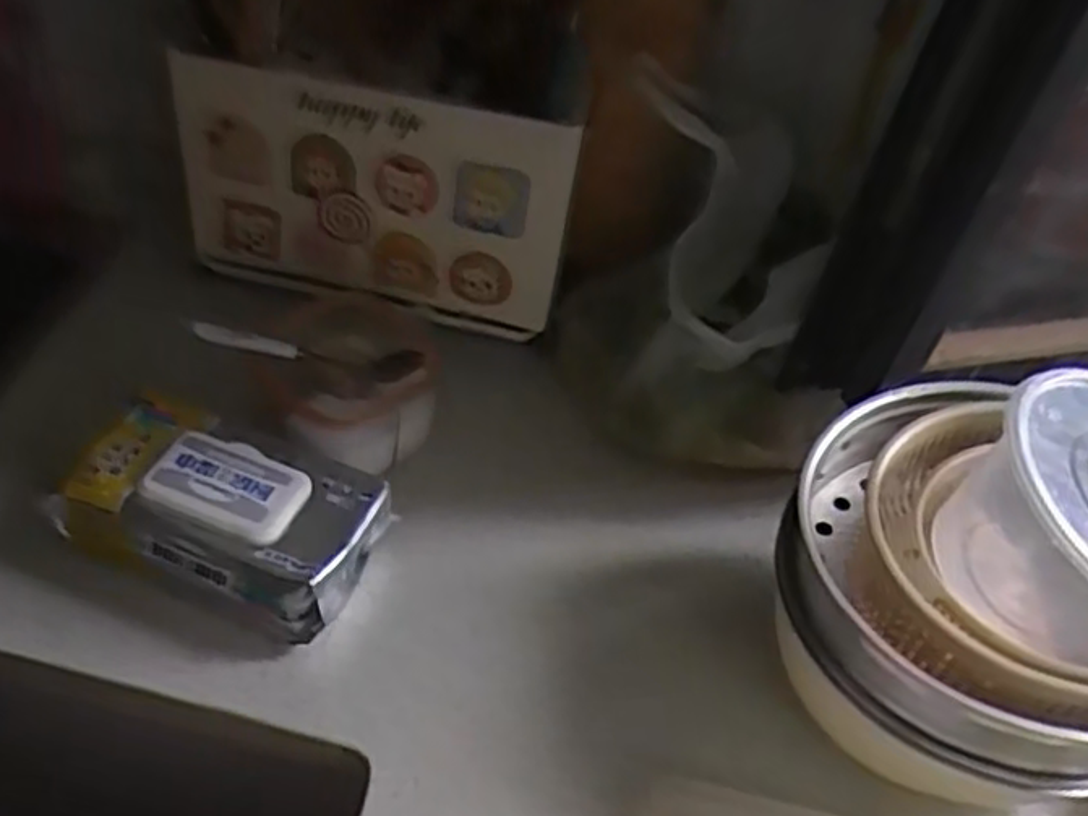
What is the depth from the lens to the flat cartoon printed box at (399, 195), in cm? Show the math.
Edge pixels: (180, 154), (566, 228)
Actual span across the line of sight ~ 34.1 cm
Apparent span = sqrt((566 - 180)**2 + (228 - 154)**2) = 393 px
Focal length ~ 970 px
Distance from the camera = focal length * actual span / apparent span = 970 * 34.1 / 393 = 84.2 cm
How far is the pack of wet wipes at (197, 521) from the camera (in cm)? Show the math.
Edge pixels: (87, 448), (364, 573)
Actual span across the line of sight ~ 22.6 cm
Apparent span = sqrt((364 - 87)**2 + (573 - 448)**2) = 304 px
Distance from the camera = focal length * actual span / apparent span = 970 * 22.6 / 304 = 72.1 cm
